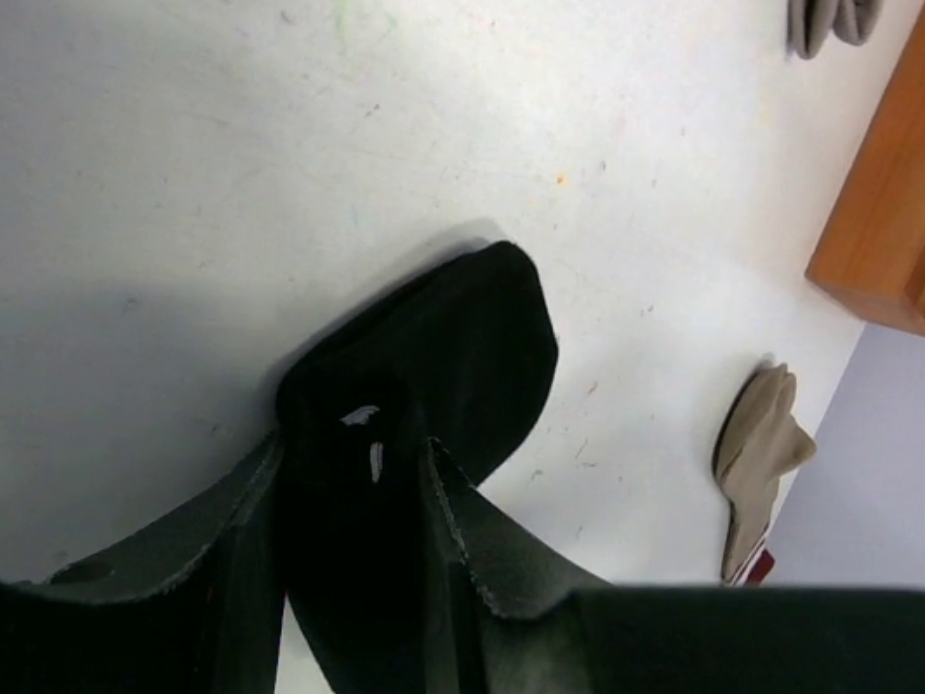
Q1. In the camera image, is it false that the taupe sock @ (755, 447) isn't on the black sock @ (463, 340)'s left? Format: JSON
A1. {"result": "no"}

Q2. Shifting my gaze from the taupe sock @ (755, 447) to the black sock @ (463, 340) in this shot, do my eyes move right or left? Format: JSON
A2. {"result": "left"}

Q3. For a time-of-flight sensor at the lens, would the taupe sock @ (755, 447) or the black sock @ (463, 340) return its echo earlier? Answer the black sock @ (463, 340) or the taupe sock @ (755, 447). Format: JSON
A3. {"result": "the black sock"}

